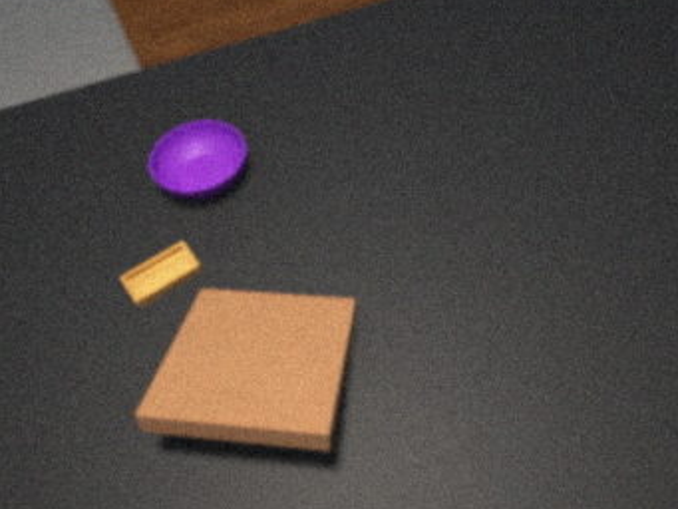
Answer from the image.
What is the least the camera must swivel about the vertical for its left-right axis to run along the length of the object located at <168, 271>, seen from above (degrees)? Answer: approximately 35 deg
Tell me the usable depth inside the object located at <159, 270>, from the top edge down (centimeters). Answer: approximately 0.8 cm
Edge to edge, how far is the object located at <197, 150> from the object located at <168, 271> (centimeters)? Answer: approximately 4.9 cm
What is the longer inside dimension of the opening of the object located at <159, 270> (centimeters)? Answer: approximately 6.4 cm
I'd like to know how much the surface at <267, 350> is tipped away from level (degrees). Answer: approximately 19 deg
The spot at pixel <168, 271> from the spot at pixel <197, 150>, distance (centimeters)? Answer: approximately 16.3 cm
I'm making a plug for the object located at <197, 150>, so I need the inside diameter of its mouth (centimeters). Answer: approximately 9.9 cm
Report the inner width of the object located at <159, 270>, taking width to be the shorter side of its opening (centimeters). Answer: approximately 3.1 cm
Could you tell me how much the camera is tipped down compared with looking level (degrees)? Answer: approximately 54 deg
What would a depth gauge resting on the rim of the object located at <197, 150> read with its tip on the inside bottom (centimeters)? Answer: approximately 2.9 cm
